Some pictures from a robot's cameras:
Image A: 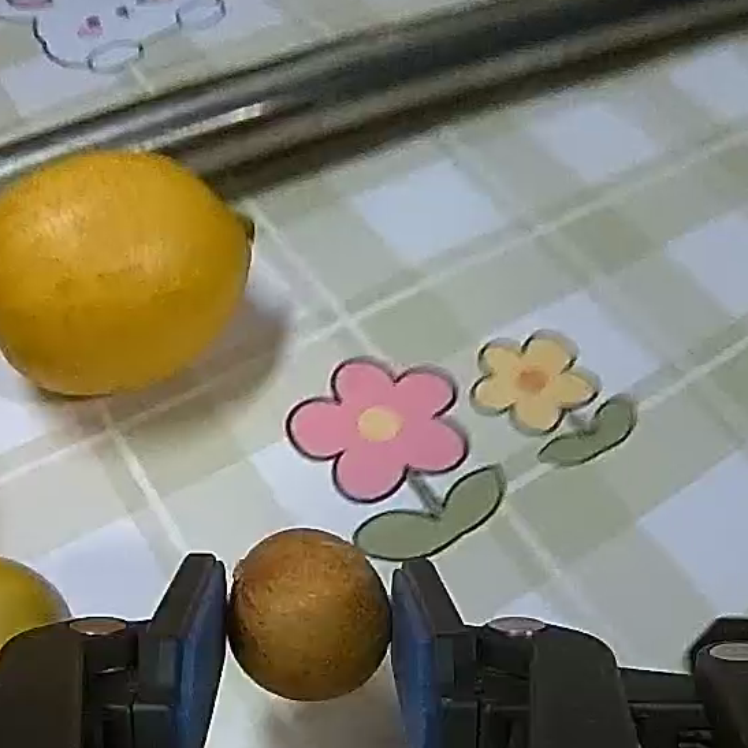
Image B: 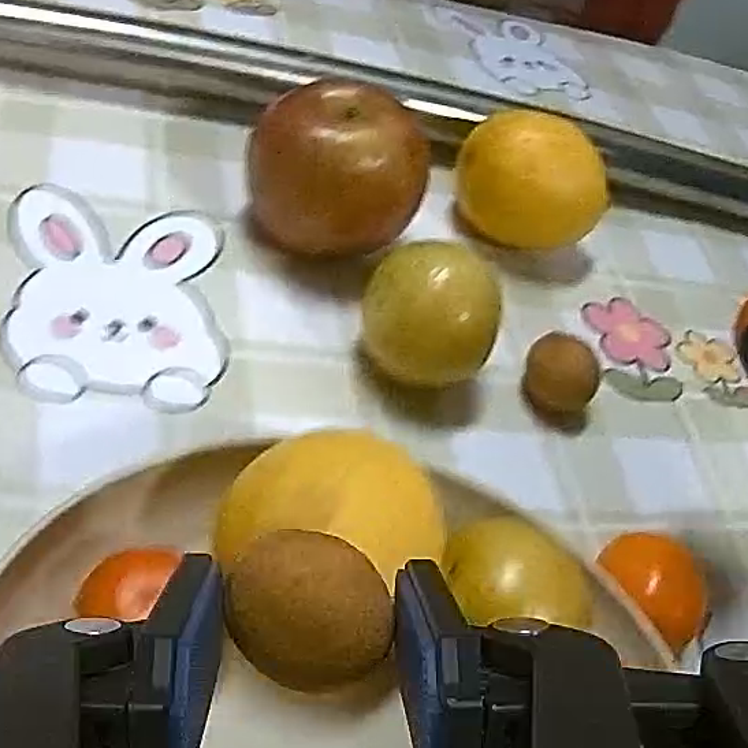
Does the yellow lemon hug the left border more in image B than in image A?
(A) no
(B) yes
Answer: A
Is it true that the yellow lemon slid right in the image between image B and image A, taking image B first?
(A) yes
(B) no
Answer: B
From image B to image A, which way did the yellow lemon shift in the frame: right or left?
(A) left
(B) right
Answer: A
